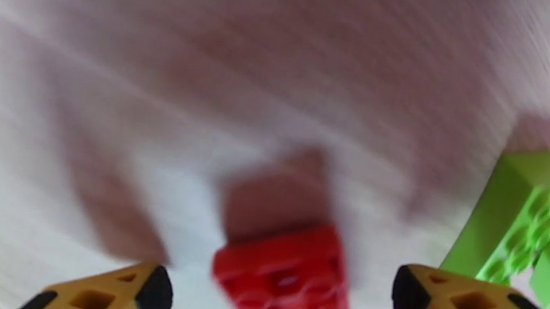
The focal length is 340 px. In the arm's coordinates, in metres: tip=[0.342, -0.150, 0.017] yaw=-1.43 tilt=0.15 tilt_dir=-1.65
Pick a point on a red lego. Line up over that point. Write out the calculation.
Red lego: at (281, 285)
Going straight down, the gripper lands at: (286, 282)
Error right in the image ≈ -0.002 m
Error up in the image ≈ 0.007 m
Image right, in the arm's axes = (cos(yaw), sin(yaw)) = (cos(-1.43), sin(-1.43)) = (0.140, -0.990)
Image up, in the arm's axes = (-sin(yaw), cos(yaw)) = (0.990, 0.140)
Move = error right × image right + error up × image up = -0.002 × (0.140, -0.990) + 0.007 × (0.990, 0.140) = (0.007, 0.003) m
New position = tip + move = (0.342, -0.150) + (0.007, 0.003) = (0.349, -0.147) m
Distance to move = √(0.007² + 0.003²) = 0.008 m
Lined up before the move (within 0.02 m)? 0.008 < 0.02, so yes
